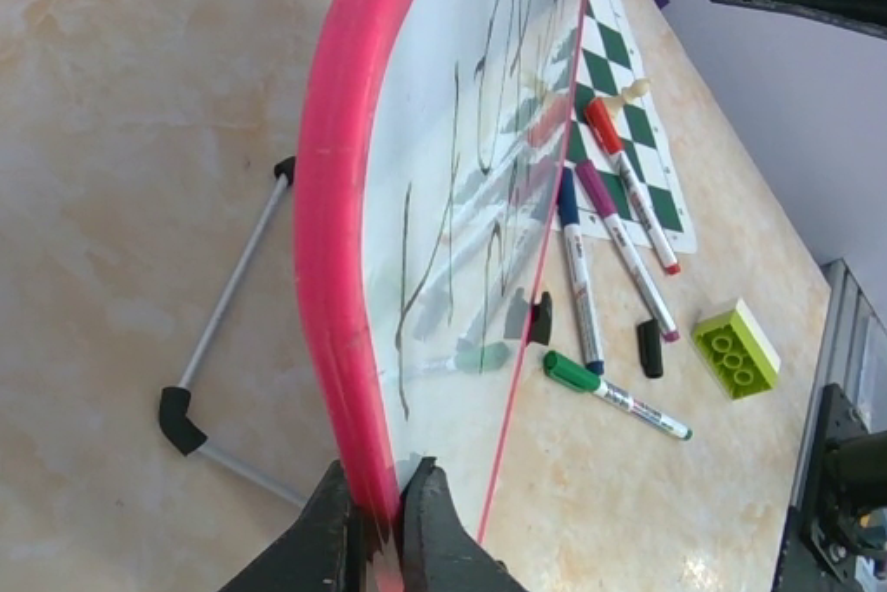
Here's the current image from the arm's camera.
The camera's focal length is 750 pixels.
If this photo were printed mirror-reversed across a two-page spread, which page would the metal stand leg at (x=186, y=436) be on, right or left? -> right
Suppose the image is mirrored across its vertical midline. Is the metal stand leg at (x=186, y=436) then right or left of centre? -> right
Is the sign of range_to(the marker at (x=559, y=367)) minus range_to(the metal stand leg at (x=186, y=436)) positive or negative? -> positive
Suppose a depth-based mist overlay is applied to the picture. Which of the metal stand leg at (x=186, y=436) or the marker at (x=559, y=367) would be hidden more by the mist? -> the marker
